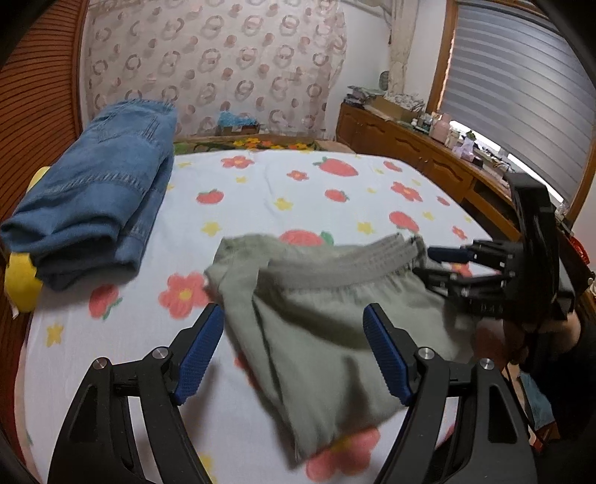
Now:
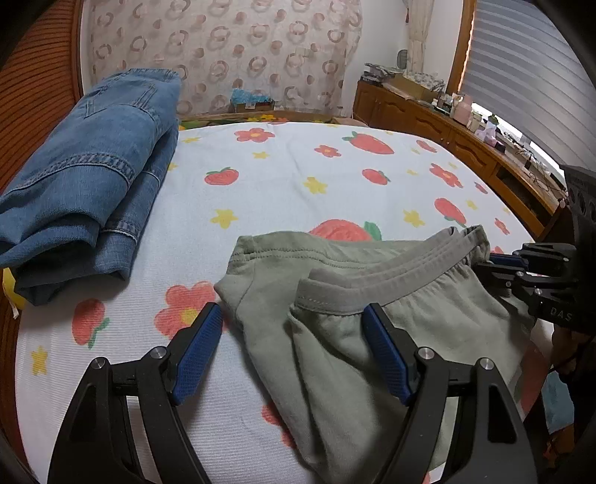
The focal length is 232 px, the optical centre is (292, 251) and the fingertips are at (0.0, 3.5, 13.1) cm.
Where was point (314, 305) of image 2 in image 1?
[274, 285]
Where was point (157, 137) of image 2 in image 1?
[160, 161]
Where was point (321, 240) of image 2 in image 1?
[284, 243]
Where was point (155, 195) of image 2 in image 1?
[158, 208]
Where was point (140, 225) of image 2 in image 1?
[148, 230]
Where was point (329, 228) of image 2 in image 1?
[291, 236]
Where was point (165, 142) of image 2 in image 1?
[165, 165]
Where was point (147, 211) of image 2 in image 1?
[152, 220]
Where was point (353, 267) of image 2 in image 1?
[305, 261]
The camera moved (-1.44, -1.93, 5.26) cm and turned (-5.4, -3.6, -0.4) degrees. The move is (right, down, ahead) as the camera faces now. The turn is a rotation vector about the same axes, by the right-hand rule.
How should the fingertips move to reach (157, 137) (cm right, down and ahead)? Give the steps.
In image 1: (160, 161)
Lens distortion: noticeable, but triangulation still works here
Without the rotation = (160, 161) rotated by (5.4, 3.6, 0.4) degrees = (174, 137)
Disparity in x = 174 − 157 = 17 px
Pixels from centre = 174 − 292 = -118 px
Depth = (focal length × move right − pixels from centre × move ahead) / disparity = (232 × (-1.44) − (-118) × 5.26) / 17 = (-334.08 − (-620.68)) / 17 = 286.6 / 17 = 16.9 cm
Right of the camera ≈ -12.5 cm
Down from the camera ≈ -10.6 cm
Offset = (right, down, depth) − fingertips = (-12.5, -10.6, 16.9) − (0.0, 3.5, 13.1) = (-12.5, -14.1, 3.8) cm
Would closing now pinch that exact spot? no
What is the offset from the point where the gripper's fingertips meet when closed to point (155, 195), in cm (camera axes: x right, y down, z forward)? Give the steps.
In image 1: (158, 208)
Lens distortion: too large to triangulate
Estimated depth ≈ 17.3 cm
Right of the camera ≈ -12.0 cm
Down from the camera ≈ -4.9 cm
Offset = (right, down, depth) − fingertips = (-12.0, -4.9, 17.3) − (0.0, 3.5, 13.1) = (-12.0, -8.4, 4.2) cm
Would closing now pinch that exact spot? no
